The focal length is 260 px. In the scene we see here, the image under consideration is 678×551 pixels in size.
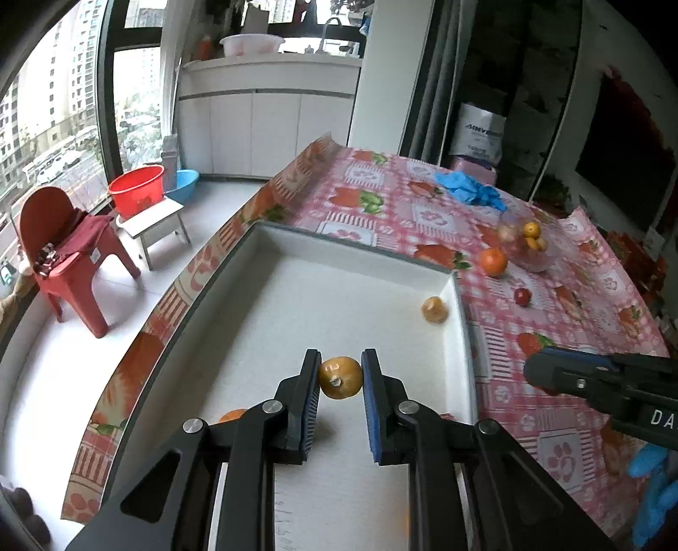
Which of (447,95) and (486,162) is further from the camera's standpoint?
(486,162)

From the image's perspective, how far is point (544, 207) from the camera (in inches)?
62.49

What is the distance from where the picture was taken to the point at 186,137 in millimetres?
1300

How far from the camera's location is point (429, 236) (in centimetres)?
36.0

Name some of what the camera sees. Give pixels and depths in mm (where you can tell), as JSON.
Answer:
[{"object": "small orange fruit", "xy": [340, 376], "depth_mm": 109}, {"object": "red chair", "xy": [83, 291]}, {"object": "pale fruit", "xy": [434, 310], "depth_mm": 235}, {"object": "small red fruit", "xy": [523, 296], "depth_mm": 278}, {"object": "white tray", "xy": [297, 237], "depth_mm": 260}]

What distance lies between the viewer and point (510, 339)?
0.807 ft

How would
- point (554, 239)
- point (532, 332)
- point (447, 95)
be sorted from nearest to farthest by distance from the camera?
point (532, 332) < point (554, 239) < point (447, 95)

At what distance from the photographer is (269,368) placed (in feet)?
0.608

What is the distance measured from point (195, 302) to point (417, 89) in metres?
1.370

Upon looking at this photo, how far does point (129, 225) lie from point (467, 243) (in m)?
1.275

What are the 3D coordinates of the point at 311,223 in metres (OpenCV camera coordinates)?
(-0.040, -0.089, 0.338)

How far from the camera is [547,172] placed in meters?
1.479

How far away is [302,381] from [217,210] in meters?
1.497

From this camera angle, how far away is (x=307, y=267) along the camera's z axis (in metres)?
0.270

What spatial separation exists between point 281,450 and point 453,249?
35.0cm

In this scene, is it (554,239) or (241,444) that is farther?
(554,239)

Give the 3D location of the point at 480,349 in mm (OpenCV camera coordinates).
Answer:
(140, 59, 233)

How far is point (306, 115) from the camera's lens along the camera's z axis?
3.984 ft
